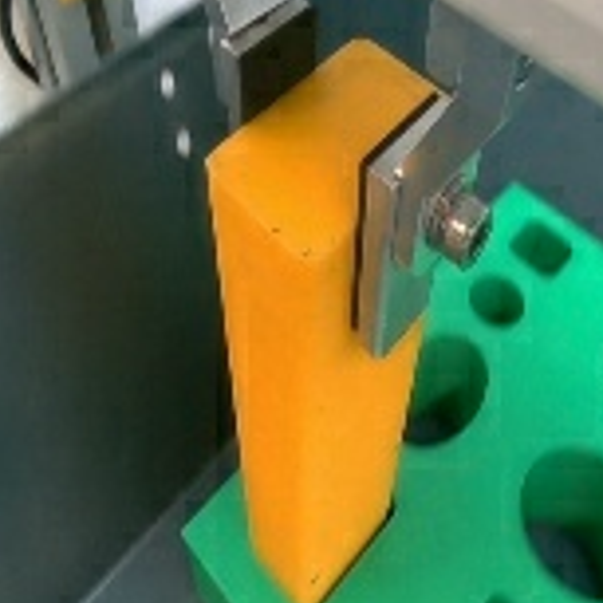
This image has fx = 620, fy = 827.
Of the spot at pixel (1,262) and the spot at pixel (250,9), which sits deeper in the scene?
The spot at pixel (1,262) is deeper.

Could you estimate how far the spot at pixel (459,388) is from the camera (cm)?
About 30.4 centimetres.

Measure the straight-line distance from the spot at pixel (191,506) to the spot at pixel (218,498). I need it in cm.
Around 5.8 centimetres.

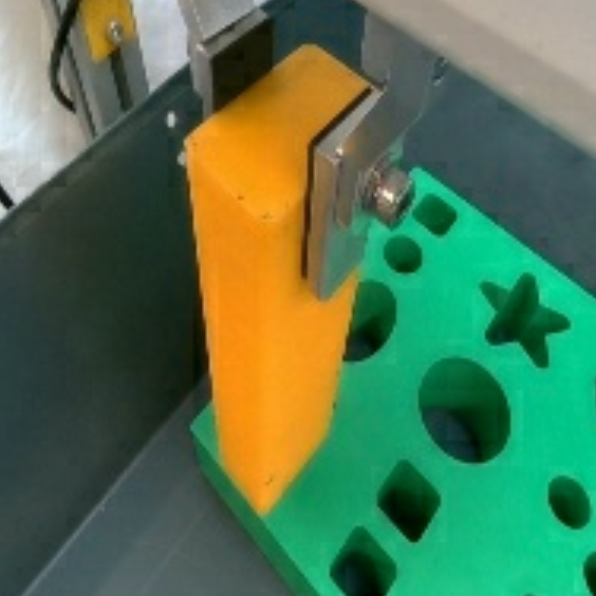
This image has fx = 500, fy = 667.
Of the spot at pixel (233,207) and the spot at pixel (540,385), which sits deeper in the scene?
The spot at pixel (540,385) is deeper.

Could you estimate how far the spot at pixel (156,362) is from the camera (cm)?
About 31.8 centimetres.

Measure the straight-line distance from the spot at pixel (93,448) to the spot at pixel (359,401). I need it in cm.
Around 16.4 centimetres.

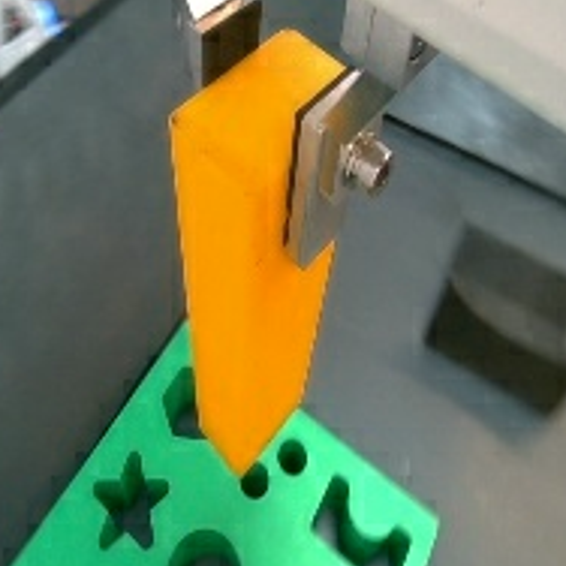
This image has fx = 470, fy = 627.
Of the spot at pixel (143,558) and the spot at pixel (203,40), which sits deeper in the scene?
The spot at pixel (143,558) is deeper.

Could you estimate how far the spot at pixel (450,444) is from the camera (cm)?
About 42.5 centimetres.

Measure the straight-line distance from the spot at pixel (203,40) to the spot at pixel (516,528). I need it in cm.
Around 39.3 centimetres.

